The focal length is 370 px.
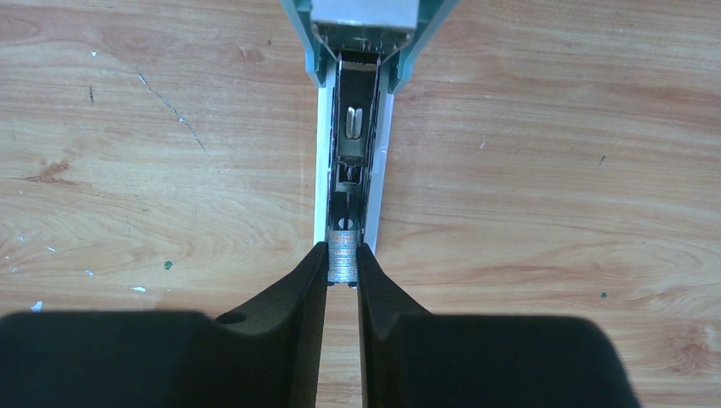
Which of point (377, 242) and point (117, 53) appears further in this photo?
point (377, 242)

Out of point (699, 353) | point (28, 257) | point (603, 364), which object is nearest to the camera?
point (603, 364)

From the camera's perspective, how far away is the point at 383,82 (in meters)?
0.12

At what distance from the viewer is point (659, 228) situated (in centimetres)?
18.0

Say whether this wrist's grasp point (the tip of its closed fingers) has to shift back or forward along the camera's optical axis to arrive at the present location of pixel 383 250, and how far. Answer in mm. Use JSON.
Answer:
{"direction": "forward", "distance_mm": 37}

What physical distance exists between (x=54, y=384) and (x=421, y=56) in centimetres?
14.6

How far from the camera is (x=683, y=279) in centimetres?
19.4

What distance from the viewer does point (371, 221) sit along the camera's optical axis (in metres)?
0.17

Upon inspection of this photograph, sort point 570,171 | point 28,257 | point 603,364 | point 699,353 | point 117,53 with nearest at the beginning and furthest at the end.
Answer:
point 603,364
point 117,53
point 570,171
point 28,257
point 699,353

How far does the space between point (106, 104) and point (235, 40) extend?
0.06 meters

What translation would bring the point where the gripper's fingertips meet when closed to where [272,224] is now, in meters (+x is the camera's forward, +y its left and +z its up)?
(0.031, 0.036, 0.008)

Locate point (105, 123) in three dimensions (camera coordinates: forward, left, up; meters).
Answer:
(0.157, 0.109, 0.034)

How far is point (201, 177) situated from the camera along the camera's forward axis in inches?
6.64

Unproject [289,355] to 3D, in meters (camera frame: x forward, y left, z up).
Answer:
(0.062, 0.011, -0.026)

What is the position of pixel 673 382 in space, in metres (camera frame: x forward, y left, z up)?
(0.230, -0.201, -0.114)

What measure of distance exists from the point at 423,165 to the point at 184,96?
0.352ft

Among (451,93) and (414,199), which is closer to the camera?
(451,93)

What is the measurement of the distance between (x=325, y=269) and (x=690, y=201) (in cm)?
18.0

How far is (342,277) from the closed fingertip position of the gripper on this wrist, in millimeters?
12

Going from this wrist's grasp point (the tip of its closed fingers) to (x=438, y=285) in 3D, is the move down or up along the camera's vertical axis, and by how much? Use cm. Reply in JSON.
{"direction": "down", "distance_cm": 2.5}

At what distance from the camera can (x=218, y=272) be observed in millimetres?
192

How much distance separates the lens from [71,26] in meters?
0.14

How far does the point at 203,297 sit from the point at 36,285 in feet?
0.29

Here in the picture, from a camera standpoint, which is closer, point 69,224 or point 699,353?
point 69,224

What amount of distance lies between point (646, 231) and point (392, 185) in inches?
5.15

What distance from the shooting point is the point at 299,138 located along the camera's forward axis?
6.31 inches

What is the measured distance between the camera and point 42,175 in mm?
168
